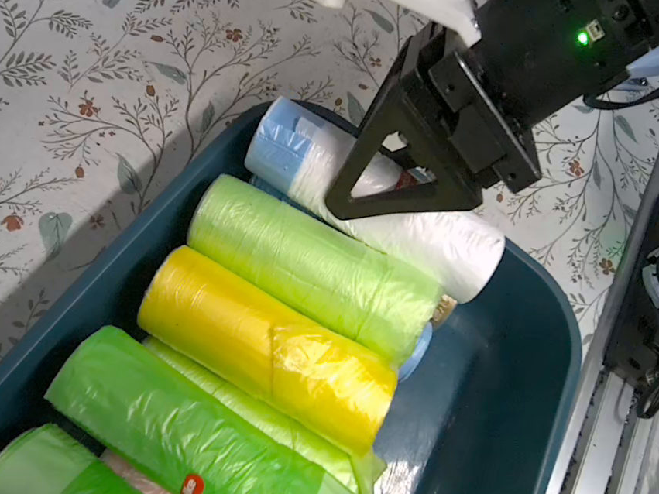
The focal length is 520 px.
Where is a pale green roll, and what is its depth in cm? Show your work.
Pixel: (306, 262)
Edge pixels: (199, 201), (422, 326)
Apparent size = sqrt((422 - 199)^2 + (326 - 201)^2) = 256 px
Real size: about 13.0 cm
Distance from the camera = focal length * real size / apparent size = 520 * 13.0 / 256 = 26.4 cm
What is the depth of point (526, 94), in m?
0.221
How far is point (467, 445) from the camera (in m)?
0.331
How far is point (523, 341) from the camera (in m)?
0.344
